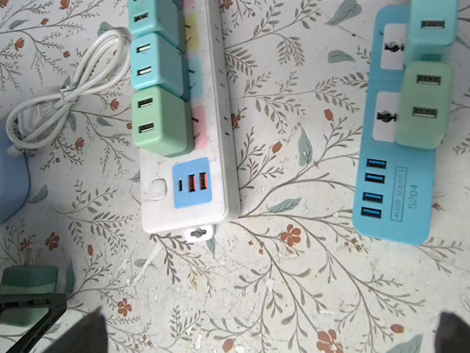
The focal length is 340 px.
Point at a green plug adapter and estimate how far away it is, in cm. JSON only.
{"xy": [428, 77], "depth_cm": 19.3}
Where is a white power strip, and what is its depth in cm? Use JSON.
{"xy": [163, 218], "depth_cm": 27.3}
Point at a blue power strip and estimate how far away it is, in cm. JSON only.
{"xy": [395, 169], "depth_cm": 23.0}
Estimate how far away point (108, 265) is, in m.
0.314
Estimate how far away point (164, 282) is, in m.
0.294
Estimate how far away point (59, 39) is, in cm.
39.4
